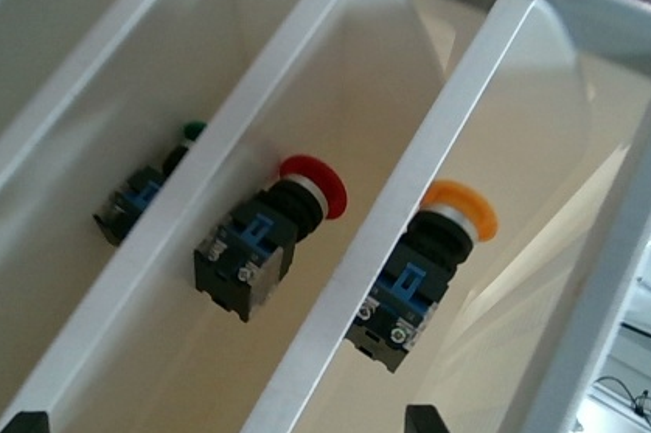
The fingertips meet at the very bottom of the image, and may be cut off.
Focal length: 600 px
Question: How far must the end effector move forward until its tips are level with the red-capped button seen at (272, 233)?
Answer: 0.062 m

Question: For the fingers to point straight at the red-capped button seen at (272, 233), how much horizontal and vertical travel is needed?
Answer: 0.012 m to the right, then 0.043 m up

